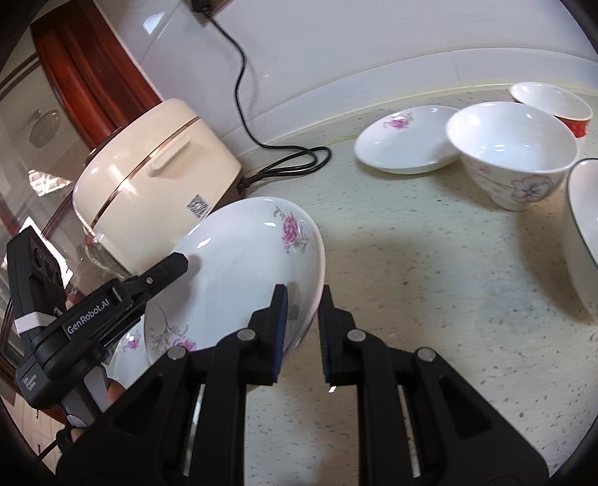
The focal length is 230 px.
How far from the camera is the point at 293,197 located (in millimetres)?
260

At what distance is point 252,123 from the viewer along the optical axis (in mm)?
353

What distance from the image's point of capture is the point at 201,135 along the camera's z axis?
26.3 cm

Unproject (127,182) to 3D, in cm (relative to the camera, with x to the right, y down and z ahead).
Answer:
(-19.0, -6.0, 19.4)

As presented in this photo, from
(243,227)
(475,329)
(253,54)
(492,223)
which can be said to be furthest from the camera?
(253,54)

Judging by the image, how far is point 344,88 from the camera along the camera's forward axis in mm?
258

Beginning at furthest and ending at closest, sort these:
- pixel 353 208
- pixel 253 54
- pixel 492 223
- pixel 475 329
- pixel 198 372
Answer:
1. pixel 253 54
2. pixel 353 208
3. pixel 492 223
4. pixel 475 329
5. pixel 198 372

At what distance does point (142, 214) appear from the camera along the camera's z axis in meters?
0.21

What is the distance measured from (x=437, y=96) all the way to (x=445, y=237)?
0.20m

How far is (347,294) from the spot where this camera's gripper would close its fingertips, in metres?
0.03

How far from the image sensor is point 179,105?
0.24 metres

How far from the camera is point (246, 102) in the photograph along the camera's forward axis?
32.4cm

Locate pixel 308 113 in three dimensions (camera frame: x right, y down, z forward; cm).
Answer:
(1.1, -18.4, 30.7)

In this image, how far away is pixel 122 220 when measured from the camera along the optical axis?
0.20 meters

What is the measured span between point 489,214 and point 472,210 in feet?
0.04

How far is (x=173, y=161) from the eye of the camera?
0.758 ft

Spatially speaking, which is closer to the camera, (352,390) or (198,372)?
(198,372)

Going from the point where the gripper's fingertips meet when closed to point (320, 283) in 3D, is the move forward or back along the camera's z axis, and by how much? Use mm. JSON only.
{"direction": "back", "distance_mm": 21}

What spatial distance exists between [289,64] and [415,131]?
0.19 meters

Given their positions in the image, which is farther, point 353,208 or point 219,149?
point 219,149

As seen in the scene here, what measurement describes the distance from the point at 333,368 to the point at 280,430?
7.3 centimetres

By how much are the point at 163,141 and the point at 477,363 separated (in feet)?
1.09

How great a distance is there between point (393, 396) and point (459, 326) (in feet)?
0.22

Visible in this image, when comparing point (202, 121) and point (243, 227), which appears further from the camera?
point (202, 121)

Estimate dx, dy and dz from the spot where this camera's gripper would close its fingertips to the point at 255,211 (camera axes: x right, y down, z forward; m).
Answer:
(-0.034, -0.056, 0.038)

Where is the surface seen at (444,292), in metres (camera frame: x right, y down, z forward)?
(0.079, 0.030, 0.106)

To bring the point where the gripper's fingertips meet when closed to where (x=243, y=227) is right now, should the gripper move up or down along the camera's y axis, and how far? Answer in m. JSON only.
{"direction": "up", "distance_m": 0.044}
